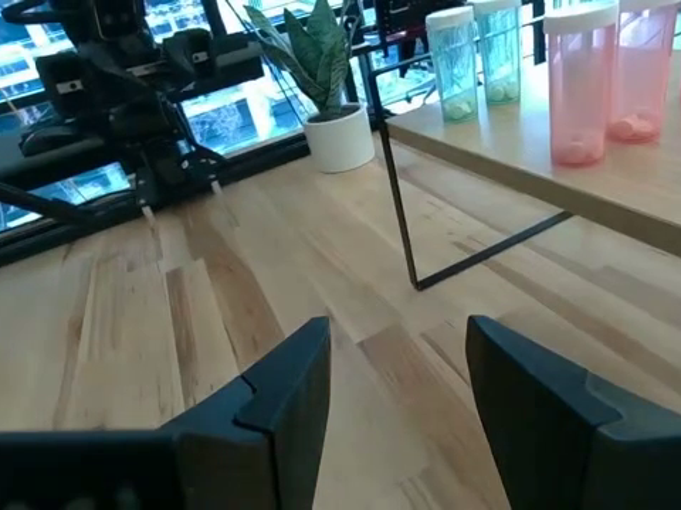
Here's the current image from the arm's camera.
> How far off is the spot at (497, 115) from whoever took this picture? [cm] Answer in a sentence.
From the lens, the spot at (497, 115) is about 27.8 cm away.
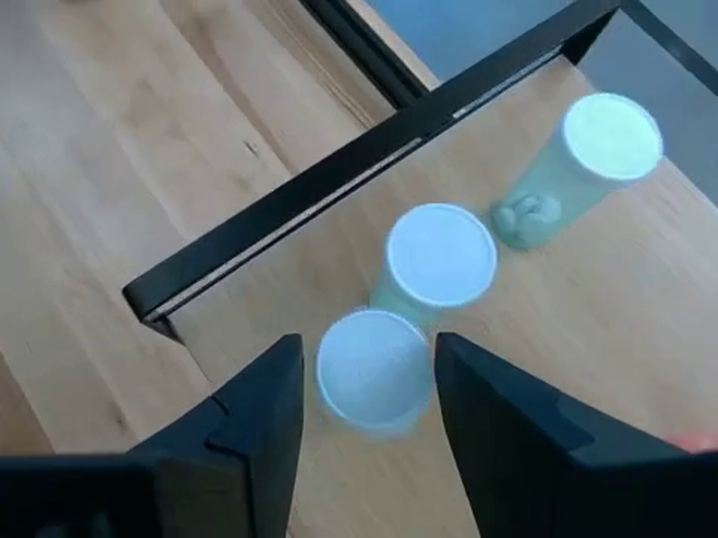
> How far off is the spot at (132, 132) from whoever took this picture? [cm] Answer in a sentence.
From the lens, the spot at (132, 132) is about 34.3 cm away.
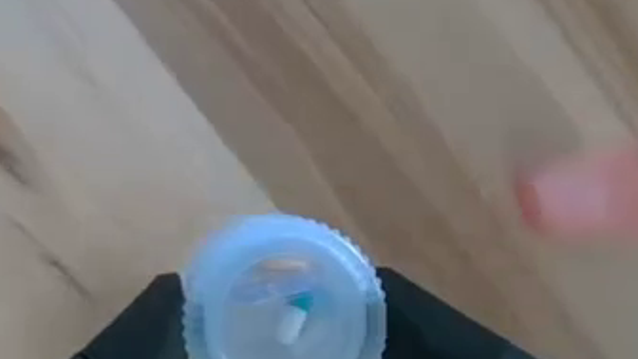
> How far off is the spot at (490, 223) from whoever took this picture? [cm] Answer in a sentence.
From the lens, the spot at (490, 223) is about 19.1 cm away.
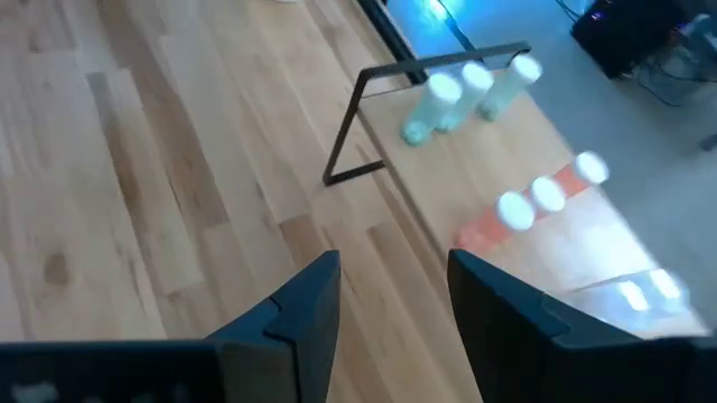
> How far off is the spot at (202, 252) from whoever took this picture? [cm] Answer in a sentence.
From the lens, the spot at (202, 252) is about 36.4 cm away.
